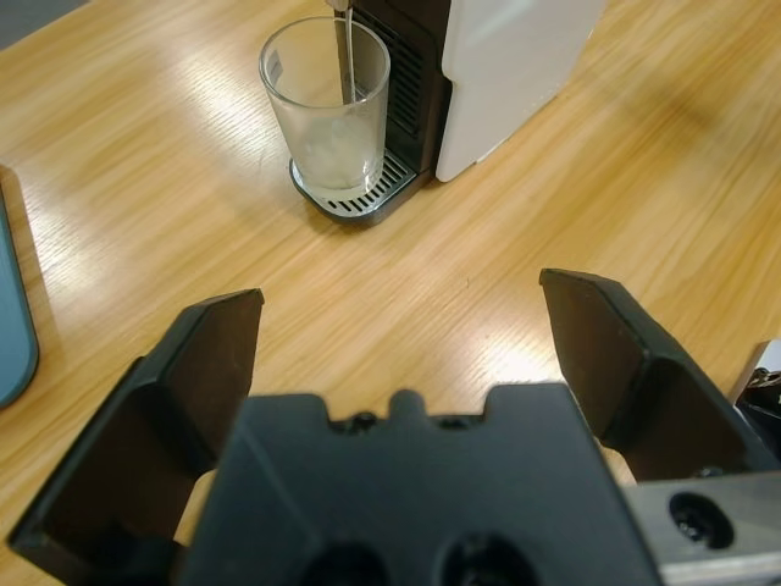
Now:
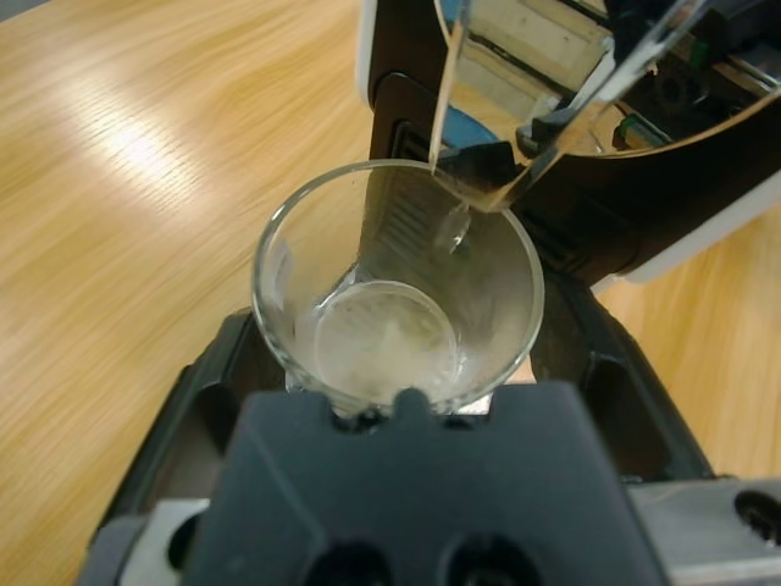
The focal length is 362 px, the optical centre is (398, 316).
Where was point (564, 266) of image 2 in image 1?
[419, 73]
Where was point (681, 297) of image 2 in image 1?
[605, 170]
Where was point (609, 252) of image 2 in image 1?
[428, 55]
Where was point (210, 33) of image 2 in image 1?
out of view
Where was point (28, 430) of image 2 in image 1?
[163, 189]
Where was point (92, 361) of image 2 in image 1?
[197, 162]
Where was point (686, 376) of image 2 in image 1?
[586, 221]
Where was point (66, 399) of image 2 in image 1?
[183, 178]
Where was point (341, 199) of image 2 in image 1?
[308, 36]
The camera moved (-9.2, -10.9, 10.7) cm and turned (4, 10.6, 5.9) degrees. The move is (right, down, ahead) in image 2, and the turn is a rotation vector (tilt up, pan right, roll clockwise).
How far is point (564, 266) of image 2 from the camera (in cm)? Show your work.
In image 1: (419, 73)
Lens distortion: small
Corrected for the turn = (419, 73) rotated by (-4, -10.6, -5.9) degrees = (329, 108)
Disparity in x = 329 - 564 = -235 px
Pixels from centre = 329 - 398 = -69 px
Depth = (focal length × move right - pixels from centre × move ahead) / disparity = (362 × (-9.2) - (-69) × 10.7) / (-235) = (-3330.4 - (-738.3)) / (-235) = -2592.1 / (-235) = 11.0 cm
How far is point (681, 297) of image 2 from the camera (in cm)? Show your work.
In image 1: (605, 170)
Lens distortion: small
Corrected for the turn = (605, 170) rotated by (-4, -10.6, -5.9) degrees = (507, 193)
Disparity in x = 507 - 681 = -174 px
Pixels from centre = 507 - 398 = 109 px
Depth = (focal length × move right - pixels from centre × move ahead) / disparity = (362 × (-9.2) - 109 × 10.7) / (-174) = (-3330.4 - 1166.3) / (-174) = -4496.7 / (-174) = 25.8 cm
